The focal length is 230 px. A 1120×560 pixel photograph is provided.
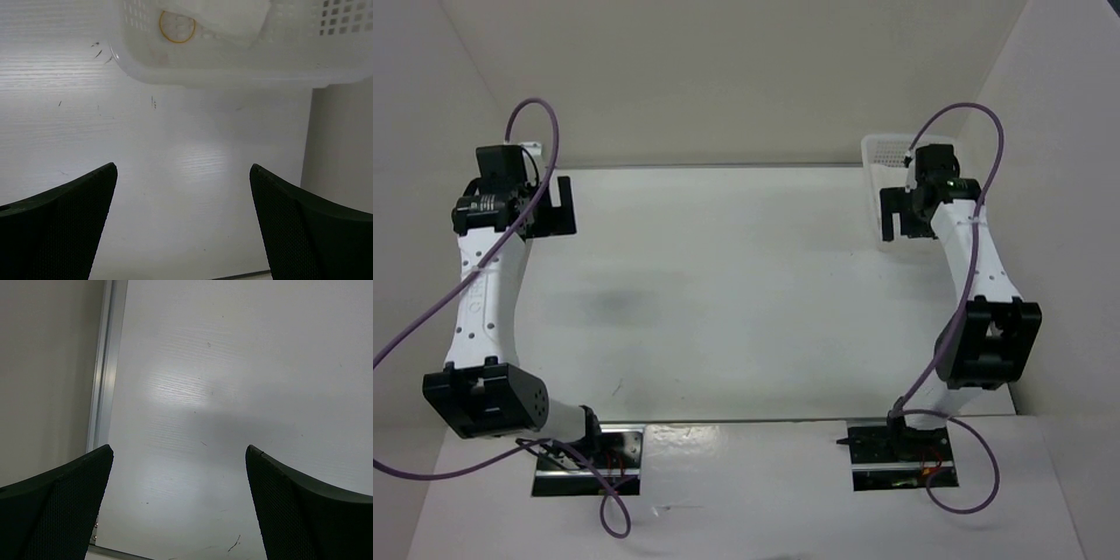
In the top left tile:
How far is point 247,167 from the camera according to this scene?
35.8cm

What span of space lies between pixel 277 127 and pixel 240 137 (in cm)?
6.0

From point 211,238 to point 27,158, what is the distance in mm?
306

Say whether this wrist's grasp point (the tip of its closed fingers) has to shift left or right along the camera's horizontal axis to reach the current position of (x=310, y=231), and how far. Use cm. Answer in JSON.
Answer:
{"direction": "right", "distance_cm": 4.4}

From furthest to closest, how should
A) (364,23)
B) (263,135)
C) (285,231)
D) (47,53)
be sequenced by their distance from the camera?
(263,135)
(47,53)
(364,23)
(285,231)

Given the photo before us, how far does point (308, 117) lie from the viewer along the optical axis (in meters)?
0.348

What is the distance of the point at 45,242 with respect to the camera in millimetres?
76

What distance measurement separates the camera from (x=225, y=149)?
343mm

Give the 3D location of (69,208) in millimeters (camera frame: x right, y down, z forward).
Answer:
(-49, 28, 91)

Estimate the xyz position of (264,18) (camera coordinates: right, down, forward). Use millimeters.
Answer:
(91, -152, 286)

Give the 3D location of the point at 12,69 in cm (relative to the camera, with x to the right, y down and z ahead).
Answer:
(-21.3, -8.2, 26.8)

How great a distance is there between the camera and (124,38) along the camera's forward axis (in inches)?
7.35

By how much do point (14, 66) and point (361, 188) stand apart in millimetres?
462

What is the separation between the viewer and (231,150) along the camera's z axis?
0.345 metres

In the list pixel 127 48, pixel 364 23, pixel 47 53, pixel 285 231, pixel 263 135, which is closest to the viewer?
pixel 285 231

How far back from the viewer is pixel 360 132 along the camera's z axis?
0.294 meters

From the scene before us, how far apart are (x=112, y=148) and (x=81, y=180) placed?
0.217 meters

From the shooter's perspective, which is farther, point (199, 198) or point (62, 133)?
point (199, 198)

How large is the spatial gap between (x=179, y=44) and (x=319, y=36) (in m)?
0.173

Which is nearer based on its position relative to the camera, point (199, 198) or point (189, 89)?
point (189, 89)

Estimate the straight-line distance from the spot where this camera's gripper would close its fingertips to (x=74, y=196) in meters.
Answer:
0.070

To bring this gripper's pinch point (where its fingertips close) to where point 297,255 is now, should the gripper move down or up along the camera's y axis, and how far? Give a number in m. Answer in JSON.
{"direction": "down", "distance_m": 0.023}

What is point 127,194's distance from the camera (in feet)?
1.122

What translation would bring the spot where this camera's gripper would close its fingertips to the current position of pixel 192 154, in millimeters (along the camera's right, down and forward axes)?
(7, 5, 188)

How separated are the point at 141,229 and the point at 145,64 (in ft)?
0.885

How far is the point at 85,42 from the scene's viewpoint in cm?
27.0

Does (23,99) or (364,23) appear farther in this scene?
(23,99)
